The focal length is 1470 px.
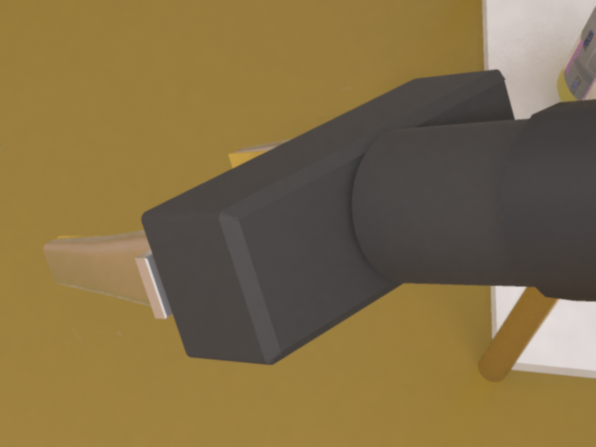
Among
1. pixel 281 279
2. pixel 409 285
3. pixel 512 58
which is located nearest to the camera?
pixel 281 279

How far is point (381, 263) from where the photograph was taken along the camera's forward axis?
0.427 meters

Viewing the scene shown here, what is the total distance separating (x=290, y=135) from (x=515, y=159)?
0.564 metres

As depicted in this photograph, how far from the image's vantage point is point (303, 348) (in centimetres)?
86.6

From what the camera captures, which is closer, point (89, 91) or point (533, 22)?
point (89, 91)

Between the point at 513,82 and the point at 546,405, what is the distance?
0.225 meters

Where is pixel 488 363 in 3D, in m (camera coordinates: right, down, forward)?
(0.111, 0.082, 0.862)

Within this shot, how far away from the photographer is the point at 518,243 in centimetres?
37.8

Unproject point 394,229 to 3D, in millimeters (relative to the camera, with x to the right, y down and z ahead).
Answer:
(27, 2, 415)

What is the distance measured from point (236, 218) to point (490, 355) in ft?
1.569

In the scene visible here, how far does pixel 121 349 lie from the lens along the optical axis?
33.36 inches

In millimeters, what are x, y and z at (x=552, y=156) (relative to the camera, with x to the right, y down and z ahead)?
(64, -17, 370)

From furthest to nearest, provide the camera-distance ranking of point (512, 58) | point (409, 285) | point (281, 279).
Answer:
point (512, 58) > point (409, 285) > point (281, 279)

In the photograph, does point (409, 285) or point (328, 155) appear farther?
point (409, 285)

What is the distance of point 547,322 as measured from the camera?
888 millimetres

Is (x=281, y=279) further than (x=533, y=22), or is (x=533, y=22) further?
(x=533, y=22)

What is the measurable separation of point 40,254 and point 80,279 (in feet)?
1.275

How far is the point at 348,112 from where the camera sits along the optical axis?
482 mm

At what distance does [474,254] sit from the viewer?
39.7 cm

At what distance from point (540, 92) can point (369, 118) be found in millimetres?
530

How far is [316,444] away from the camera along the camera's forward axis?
0.838m

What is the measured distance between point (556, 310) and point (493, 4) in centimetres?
23.1

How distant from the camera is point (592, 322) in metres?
0.893
